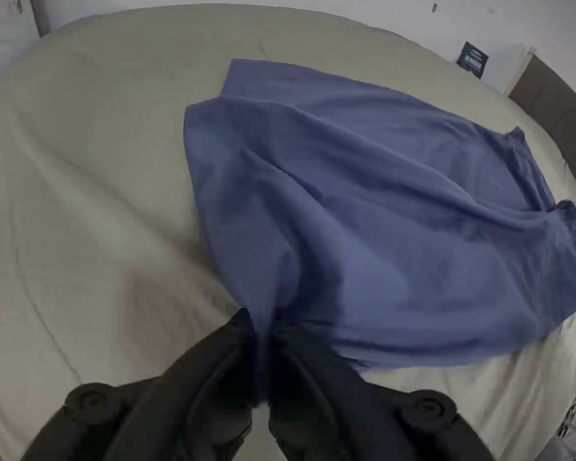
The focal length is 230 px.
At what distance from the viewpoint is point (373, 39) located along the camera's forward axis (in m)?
0.437

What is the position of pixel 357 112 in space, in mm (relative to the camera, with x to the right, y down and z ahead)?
(72, -116, 208)

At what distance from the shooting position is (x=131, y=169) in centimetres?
13.8

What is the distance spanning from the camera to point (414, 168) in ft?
0.558

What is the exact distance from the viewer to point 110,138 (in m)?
0.146

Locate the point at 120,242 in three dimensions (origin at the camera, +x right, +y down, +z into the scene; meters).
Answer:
(-0.099, 0.009, 0.116)

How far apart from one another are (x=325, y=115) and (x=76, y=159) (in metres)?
0.222

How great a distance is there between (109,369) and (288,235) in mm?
129

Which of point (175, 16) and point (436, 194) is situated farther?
point (175, 16)

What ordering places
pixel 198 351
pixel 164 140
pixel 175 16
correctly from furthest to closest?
pixel 175 16 > pixel 164 140 > pixel 198 351

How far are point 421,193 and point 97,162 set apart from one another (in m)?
0.263

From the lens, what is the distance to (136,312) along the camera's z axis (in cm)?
10.3

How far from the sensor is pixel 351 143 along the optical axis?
0.168 m

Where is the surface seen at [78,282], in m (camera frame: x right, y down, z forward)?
(-0.122, 0.034, 0.099)

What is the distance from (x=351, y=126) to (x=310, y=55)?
0.184 metres

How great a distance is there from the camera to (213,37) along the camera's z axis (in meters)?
0.274

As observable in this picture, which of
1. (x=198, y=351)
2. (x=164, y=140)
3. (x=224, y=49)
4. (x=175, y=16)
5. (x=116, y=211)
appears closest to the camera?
(x=198, y=351)

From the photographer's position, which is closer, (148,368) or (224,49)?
(148,368)

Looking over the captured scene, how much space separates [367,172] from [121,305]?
18.7 centimetres

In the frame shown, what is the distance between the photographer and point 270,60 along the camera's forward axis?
0.227 m

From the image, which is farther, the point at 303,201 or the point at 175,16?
the point at 175,16

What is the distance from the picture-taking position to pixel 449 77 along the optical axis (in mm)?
433

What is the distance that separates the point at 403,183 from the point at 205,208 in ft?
0.494
